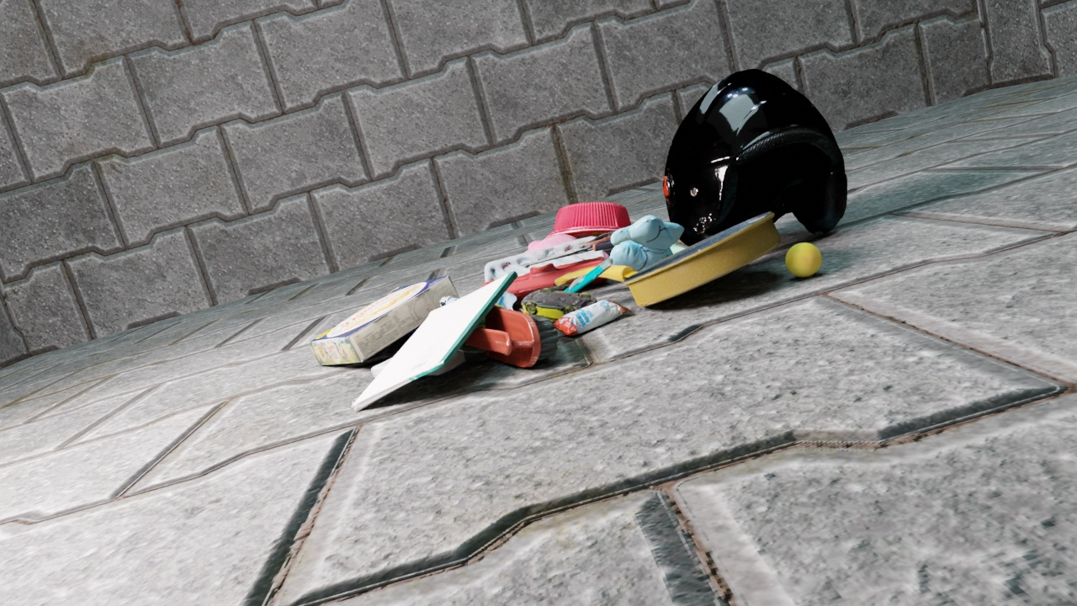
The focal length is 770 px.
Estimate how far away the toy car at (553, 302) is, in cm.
101.0
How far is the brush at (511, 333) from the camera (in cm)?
86.8
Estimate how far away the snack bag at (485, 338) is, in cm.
103.3
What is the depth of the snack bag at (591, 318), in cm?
94.4
